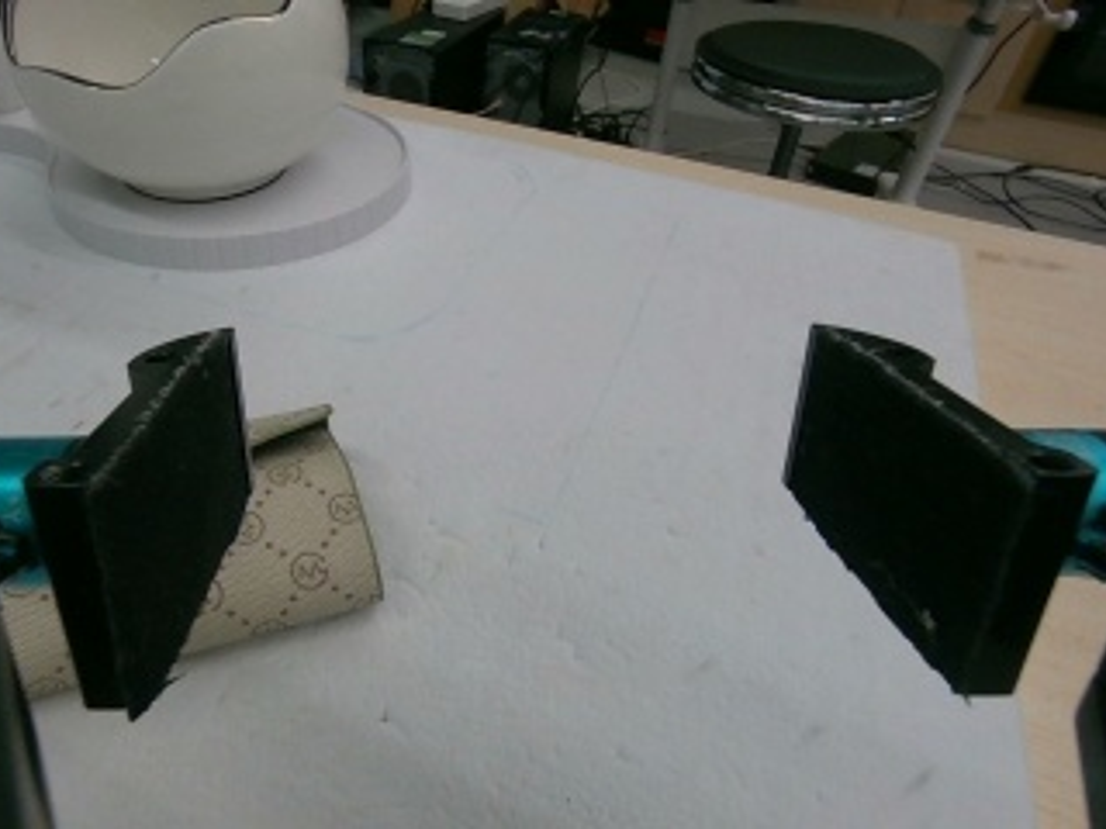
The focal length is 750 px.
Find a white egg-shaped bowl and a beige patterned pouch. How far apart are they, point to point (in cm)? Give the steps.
White egg-shaped bowl: at (191, 119), depth: about 27.5 cm
Beige patterned pouch: at (298, 568), depth: about 17.4 cm
Offset in the image plane: about 15.6 cm
Depth offset = 27.5 - 17.4 = 10.1 cm
Distance = sqrt(offset in the image plane^2 + depth offset^2) = sqrt(15.6^2 + 10.1^2) = 18.6 cm
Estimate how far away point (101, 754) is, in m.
0.159
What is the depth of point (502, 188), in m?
0.371
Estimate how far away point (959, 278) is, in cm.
32.1
